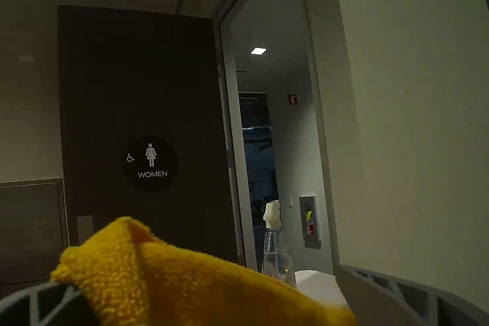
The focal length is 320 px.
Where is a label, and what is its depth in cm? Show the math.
Position in the image: (150, 166)
Edges: (145, 135), (155, 190)
Apparent span = √((155 - 145)² + (190 - 135)²) = 56 px
Actual span ≈ 30.3 cm
Depth = focal length · actual span / apparent span = 320 · 30.3 / 56 = 173.1 cm
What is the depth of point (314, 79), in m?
1.154
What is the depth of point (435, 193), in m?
0.472
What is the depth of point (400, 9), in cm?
49.1
